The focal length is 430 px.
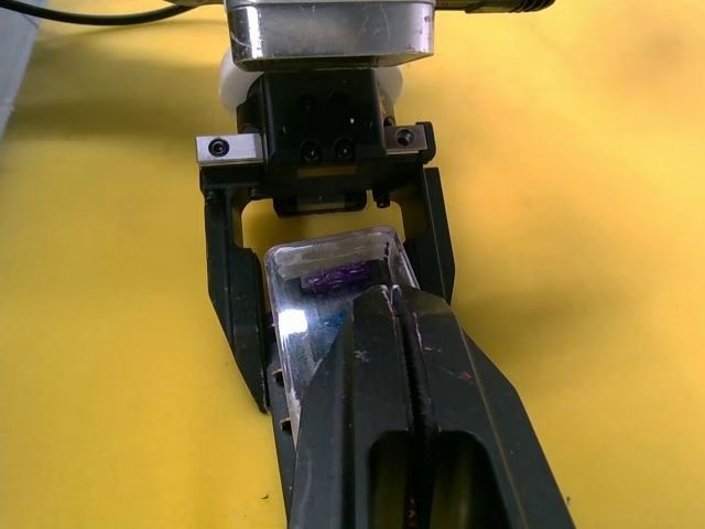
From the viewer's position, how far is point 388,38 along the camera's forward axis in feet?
0.271

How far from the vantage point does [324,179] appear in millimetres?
147

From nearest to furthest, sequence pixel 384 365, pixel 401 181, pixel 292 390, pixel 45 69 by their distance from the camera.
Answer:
pixel 384 365 < pixel 292 390 < pixel 401 181 < pixel 45 69

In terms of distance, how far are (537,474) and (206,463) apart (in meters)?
0.100

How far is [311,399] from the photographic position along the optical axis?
0.219ft

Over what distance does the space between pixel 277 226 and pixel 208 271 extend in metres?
0.049

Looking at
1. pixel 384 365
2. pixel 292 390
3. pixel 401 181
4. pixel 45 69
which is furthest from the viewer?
pixel 45 69

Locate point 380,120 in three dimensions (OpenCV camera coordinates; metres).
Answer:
(0.009, -0.044, 0.136)

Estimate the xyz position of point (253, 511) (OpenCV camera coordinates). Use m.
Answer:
(-0.027, 0.070, 0.119)

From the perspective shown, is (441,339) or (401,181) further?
(401,181)

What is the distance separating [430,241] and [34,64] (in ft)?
0.798

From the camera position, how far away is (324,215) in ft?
0.600

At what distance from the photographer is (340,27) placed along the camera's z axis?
80 millimetres

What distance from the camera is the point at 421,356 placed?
0.223 feet

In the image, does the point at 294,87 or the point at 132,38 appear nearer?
the point at 294,87

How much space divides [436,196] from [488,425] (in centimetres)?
10.2

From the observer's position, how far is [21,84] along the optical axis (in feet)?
0.748

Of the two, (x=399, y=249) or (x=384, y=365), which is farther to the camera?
(x=399, y=249)

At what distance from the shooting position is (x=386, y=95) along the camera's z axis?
0.166m

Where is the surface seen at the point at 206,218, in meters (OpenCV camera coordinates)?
(-0.047, -0.013, 0.141)

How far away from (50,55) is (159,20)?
64mm

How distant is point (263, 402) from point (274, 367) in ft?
0.035

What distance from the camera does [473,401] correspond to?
61mm
